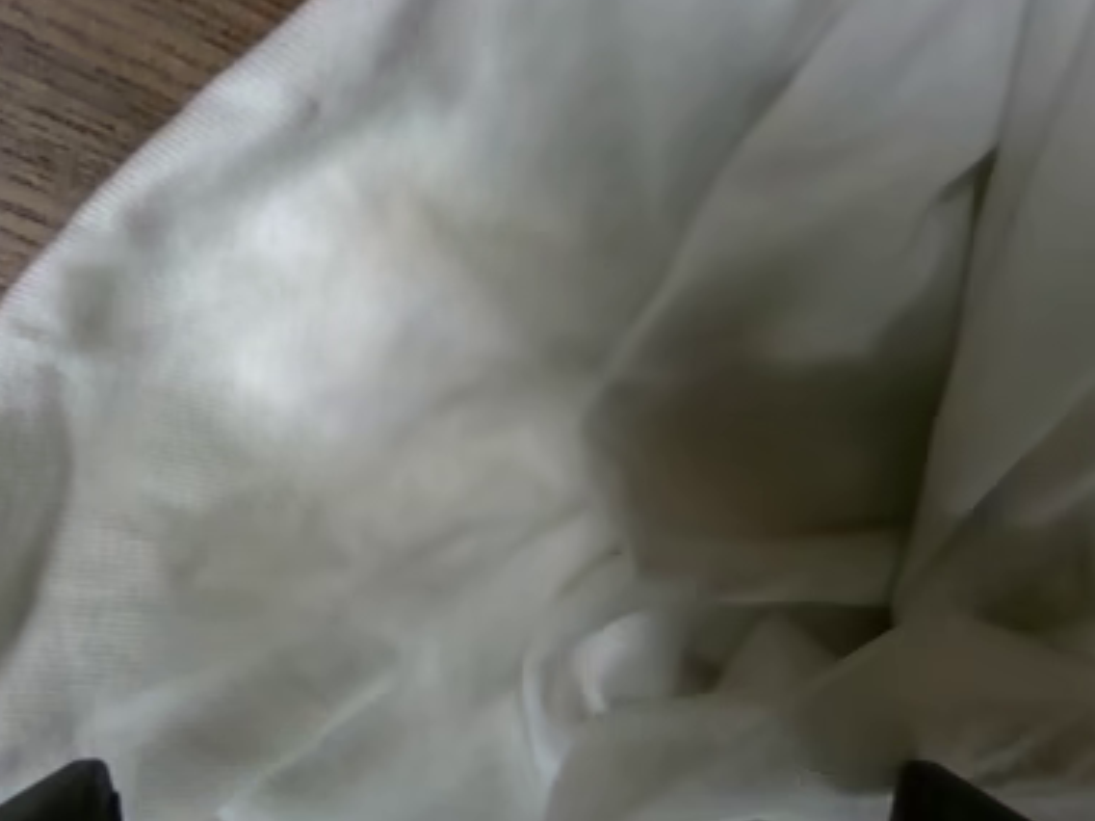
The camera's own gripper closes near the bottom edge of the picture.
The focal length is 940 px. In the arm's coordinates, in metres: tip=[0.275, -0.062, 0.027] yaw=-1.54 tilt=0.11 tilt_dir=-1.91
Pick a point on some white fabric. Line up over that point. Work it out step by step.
White fabric: pixel (680, 316)
Spot straight below the gripper: (482, 626)
Error right in the picture ≈ 0.022 m
Error up in the picture ≈ 0.041 m
Picture right, in the arm's axes = (cos(yaw), sin(yaw)) = (cos(-1.54), sin(-1.54)) = (0.031, -1.000)
Picture up, in the arm's axes = (-sin(yaw), cos(yaw)) = (1.000, 0.031)
Move = error right × picture right + error up × picture up = 0.022 × (0.031, -1.000) + 0.041 × (1.000, 0.031) = (0.042, -0.021) m
New position = tip + move = (0.275, -0.062) + (0.042, -0.021) = (0.317, -0.083) m
Distance to move = √(0.042² + (-0.021)²) = 0.047 m
Lined up already (within 0.02 m)? 0.047 ≥ 0.02, so no
